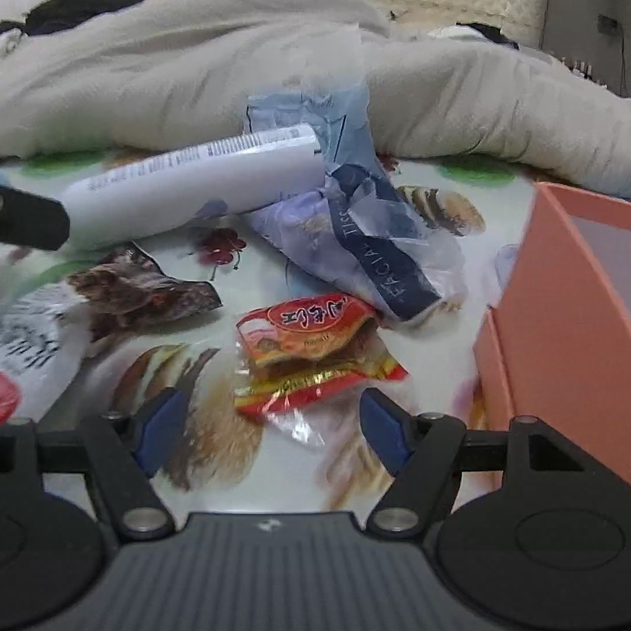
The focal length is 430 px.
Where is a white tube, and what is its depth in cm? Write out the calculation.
Location: (247, 172)
Edge pixels: (182, 149), (199, 217)
Apparent size = √((199 - 182)² + (217 - 149)²) = 70 px
True size ≈ 5.4 cm
Depth = focal length × true size / apparent size = 430 × 5.4 / 70 = 33.2 cm
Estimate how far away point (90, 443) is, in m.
0.079
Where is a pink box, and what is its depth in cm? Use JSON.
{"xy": [609, 313], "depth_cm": 11.2}
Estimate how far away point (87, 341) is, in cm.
21.8
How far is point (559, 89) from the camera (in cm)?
43.3
